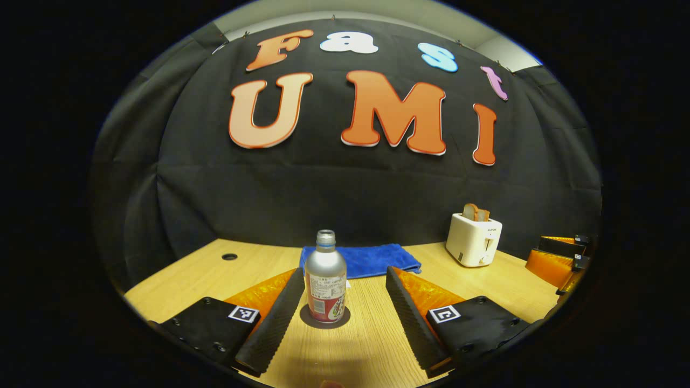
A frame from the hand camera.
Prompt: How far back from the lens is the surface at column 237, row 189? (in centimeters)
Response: 47.1 cm

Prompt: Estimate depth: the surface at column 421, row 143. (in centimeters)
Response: 48.5 cm

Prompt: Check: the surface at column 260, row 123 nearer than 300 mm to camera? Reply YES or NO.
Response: NO

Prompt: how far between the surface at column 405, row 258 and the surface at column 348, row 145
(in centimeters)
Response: 40.4 cm

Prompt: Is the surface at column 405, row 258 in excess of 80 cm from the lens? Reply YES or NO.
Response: NO

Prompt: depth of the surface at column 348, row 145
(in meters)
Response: 0.473 m

